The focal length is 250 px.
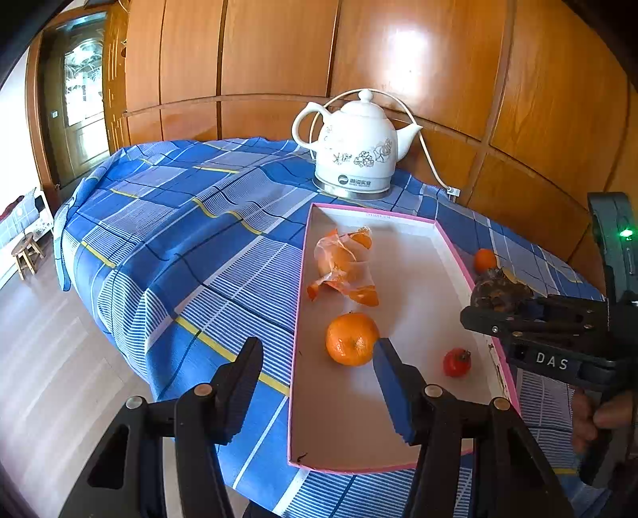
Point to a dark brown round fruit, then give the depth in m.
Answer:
(499, 293), 0.177 m

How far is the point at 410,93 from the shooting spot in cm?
39.8

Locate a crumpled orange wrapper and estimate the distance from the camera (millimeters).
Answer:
(343, 267), 209 millimeters

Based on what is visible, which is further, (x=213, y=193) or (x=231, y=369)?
(x=213, y=193)

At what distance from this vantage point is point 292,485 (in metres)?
0.130

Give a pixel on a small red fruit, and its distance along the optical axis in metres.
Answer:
(456, 361), 0.170 metres

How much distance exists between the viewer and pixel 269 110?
56.5cm

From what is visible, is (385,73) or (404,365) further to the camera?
(385,73)

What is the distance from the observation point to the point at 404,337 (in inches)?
8.35

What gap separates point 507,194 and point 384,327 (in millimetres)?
505

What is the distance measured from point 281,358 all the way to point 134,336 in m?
0.149

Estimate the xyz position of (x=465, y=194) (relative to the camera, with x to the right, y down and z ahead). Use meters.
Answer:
(0.358, -0.200, 0.486)

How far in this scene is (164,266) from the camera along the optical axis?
21.7 cm

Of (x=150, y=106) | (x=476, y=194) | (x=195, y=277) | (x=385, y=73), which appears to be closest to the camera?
(x=195, y=277)

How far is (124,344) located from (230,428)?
0.745ft

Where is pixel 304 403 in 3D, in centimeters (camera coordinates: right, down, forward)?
(-0.9, 9.1, 16.1)

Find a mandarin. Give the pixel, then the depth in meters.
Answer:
[350, 339], 0.170 meters

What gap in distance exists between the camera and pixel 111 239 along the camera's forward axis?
279 mm

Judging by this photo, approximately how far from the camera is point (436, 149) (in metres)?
0.457

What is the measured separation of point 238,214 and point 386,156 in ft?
0.847

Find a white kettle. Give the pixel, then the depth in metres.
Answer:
(354,147), 0.352 metres

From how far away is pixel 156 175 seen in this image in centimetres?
46.1
